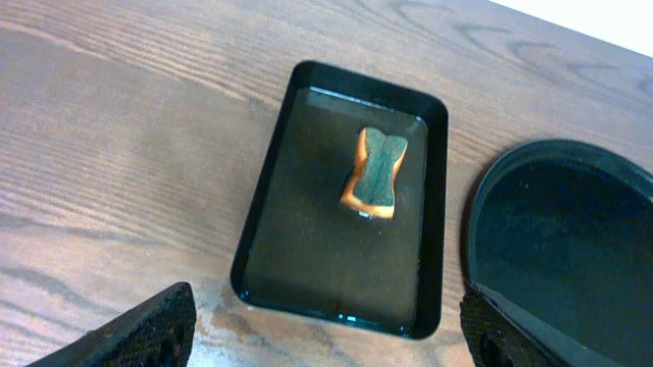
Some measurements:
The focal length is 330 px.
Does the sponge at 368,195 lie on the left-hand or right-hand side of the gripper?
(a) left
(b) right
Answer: b
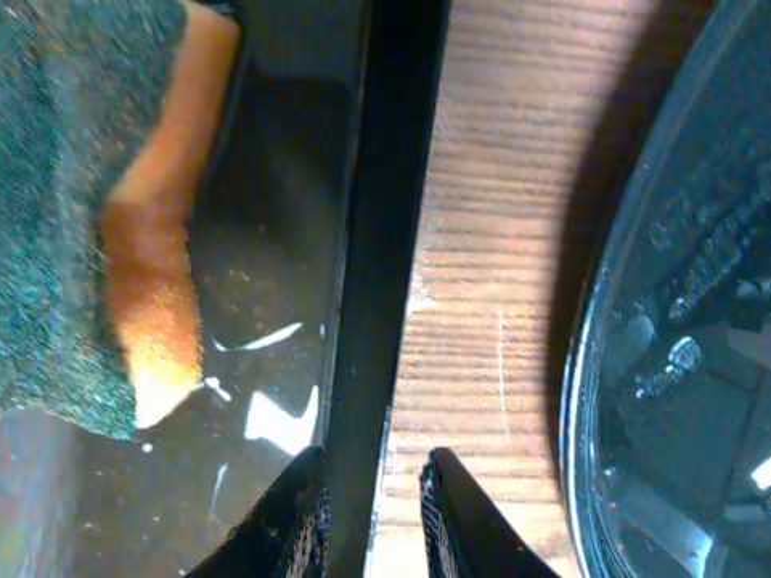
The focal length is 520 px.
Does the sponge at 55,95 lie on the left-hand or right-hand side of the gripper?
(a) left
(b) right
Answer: a
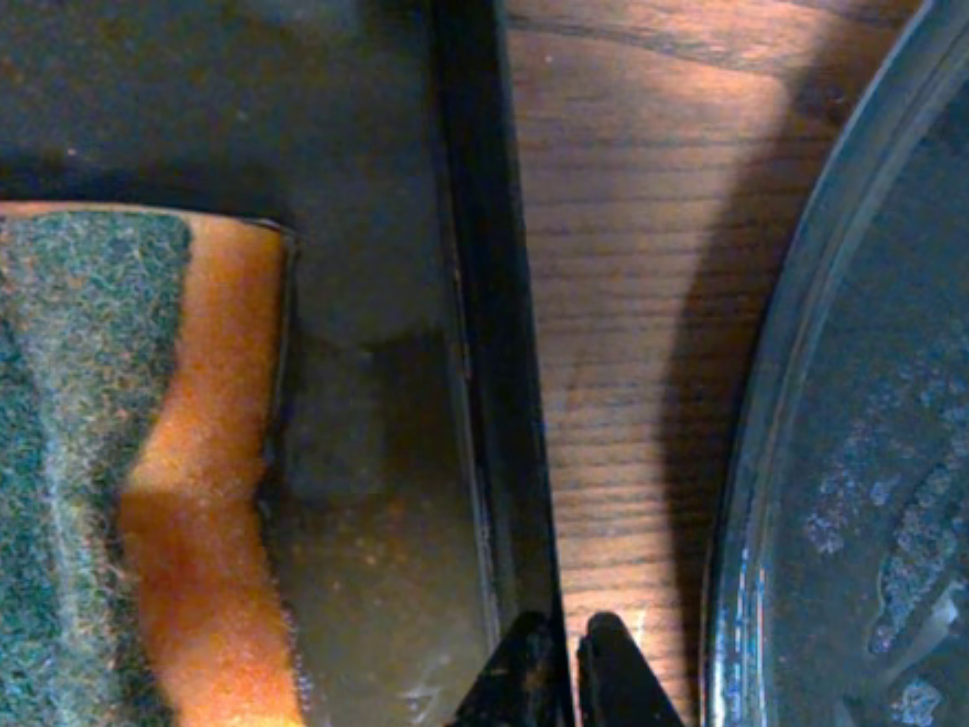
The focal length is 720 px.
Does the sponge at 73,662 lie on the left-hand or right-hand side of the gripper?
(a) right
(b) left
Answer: b
